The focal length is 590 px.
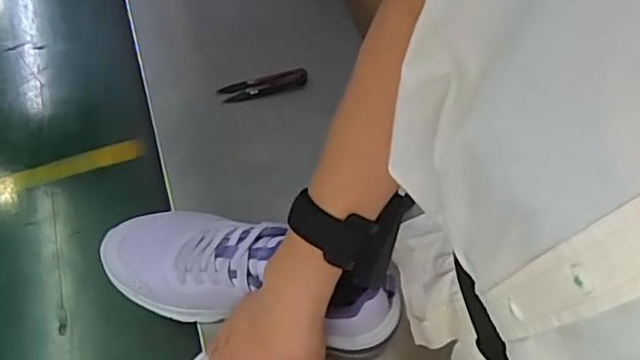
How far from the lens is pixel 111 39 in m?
0.746

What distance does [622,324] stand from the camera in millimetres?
224

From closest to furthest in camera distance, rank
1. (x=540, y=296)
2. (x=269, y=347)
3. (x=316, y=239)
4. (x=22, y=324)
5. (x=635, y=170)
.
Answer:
(x=635, y=170) → (x=540, y=296) → (x=316, y=239) → (x=269, y=347) → (x=22, y=324)

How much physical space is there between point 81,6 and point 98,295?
39.1 cm

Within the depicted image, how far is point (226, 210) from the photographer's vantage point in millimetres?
616

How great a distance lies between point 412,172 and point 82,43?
21.73 inches

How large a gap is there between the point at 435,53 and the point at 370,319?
11.03 inches

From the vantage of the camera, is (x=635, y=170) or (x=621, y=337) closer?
(x=635, y=170)

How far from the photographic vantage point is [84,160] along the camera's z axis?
26.09 inches

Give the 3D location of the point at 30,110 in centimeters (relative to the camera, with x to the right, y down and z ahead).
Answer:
(-35.9, -8.5, 71.3)

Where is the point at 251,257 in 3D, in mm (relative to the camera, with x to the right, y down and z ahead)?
(-54, 60, 470)

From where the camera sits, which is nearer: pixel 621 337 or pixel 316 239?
pixel 621 337

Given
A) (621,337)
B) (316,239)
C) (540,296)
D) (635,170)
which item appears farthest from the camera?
(316,239)

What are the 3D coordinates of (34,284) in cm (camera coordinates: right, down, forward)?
(-29.0, 10.6, 59.7)

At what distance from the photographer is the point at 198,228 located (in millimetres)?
526

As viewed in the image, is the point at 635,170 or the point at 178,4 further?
the point at 178,4

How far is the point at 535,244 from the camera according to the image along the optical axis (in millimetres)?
255

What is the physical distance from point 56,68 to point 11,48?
72 millimetres

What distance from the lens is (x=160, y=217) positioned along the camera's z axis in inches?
21.76

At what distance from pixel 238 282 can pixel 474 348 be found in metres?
0.180

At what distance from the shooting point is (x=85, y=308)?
584 mm

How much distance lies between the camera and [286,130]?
25.53 inches
